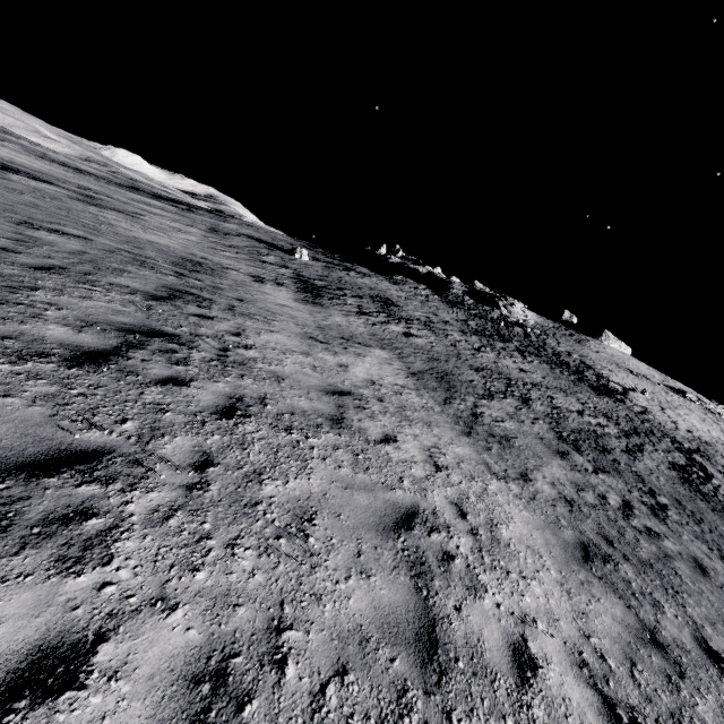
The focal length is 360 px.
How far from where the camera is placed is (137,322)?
286 inches

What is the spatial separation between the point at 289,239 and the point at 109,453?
5564 centimetres

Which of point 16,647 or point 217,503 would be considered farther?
point 217,503

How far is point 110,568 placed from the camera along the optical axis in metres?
2.87

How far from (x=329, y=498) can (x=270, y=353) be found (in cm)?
517

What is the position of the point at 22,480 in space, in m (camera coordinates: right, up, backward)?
(-3.01, -1.05, -3.21)

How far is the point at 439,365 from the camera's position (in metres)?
16.7

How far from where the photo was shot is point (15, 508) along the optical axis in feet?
9.72

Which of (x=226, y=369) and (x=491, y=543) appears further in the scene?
(x=226, y=369)

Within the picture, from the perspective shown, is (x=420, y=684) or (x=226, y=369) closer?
(x=420, y=684)

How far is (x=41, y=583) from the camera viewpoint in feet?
8.46

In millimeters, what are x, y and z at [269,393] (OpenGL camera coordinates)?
(-1779, -600, -6984)

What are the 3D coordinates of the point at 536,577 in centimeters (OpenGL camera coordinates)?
(257, -317, -533)

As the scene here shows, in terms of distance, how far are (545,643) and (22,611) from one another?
16.3 ft

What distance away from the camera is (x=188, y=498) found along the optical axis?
3.81m

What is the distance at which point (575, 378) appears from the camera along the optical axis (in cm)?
2706

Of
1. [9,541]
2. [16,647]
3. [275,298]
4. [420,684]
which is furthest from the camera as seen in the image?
[275,298]

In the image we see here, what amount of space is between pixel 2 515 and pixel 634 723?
6.23 meters

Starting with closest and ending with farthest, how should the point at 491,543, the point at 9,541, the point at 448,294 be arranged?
the point at 9,541
the point at 491,543
the point at 448,294

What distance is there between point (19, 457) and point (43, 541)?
41.0 inches

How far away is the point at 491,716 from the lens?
3.09 m

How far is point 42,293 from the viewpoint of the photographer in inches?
259

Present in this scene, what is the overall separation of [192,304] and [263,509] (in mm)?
7538
